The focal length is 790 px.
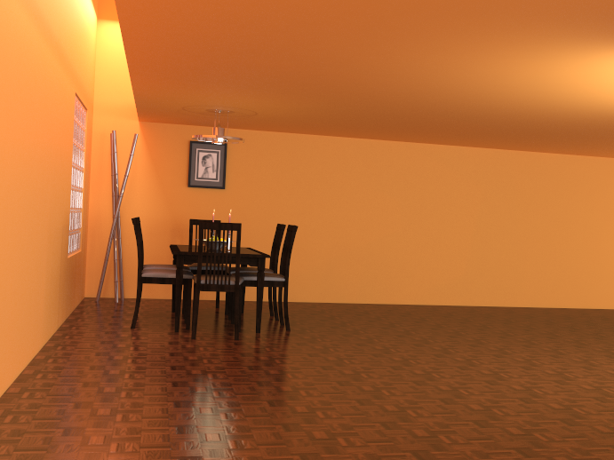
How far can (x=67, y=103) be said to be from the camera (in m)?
5.58

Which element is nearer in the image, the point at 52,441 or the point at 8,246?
the point at 52,441

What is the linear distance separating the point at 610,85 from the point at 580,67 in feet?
1.85

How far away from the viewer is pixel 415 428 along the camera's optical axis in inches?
128

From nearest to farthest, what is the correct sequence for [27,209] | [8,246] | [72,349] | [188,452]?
[188,452]
[8,246]
[27,209]
[72,349]

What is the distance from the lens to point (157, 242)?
780 centimetres

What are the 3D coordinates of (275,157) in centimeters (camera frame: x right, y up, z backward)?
(-32, 73, -799)

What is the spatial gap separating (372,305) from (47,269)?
3921 mm

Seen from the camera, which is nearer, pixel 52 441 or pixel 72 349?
pixel 52 441

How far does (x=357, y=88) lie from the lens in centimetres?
510

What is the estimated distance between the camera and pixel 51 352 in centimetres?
469

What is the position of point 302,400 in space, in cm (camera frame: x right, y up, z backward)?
(-2, -80, -371)

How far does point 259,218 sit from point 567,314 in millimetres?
3306

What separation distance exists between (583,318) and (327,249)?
266 cm

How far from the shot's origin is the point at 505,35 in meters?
3.46

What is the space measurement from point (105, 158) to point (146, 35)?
12.9ft

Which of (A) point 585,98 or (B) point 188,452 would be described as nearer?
(B) point 188,452

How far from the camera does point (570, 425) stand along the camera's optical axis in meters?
3.39

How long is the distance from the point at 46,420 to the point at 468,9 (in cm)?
234

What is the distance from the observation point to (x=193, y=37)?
3923mm

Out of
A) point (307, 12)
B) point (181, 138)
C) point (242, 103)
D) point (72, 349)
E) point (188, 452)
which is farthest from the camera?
point (181, 138)

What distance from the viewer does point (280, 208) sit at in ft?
26.3

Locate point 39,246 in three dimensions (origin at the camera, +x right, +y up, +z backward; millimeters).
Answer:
(-1498, -93, -4544)
